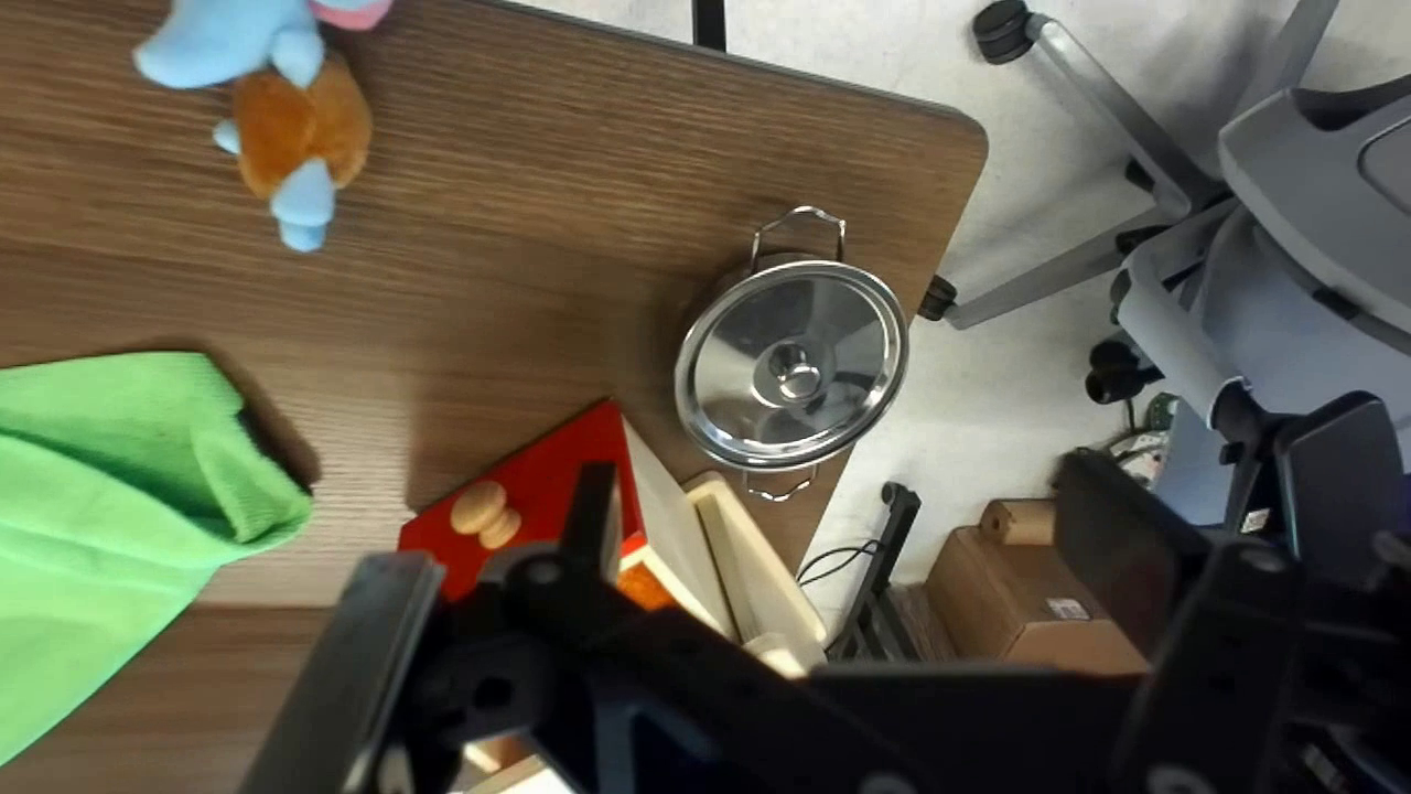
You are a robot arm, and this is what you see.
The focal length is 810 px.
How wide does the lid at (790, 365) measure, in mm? 105
